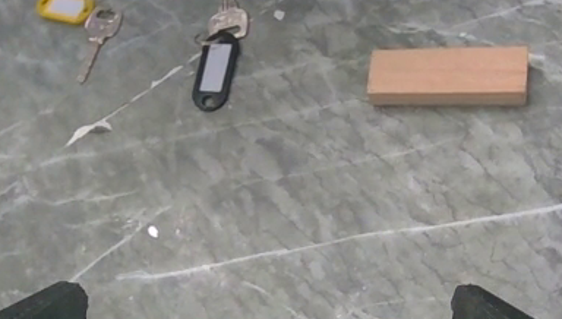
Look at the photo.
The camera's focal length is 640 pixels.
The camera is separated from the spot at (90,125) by 40 centimeters.
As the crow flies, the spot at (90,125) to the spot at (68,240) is 7 centimeters.
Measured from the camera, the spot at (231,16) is 38 centimeters away.
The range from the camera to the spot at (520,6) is 33 centimeters.
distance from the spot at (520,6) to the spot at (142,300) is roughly 25 centimeters
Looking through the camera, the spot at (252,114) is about 36 centimeters away.
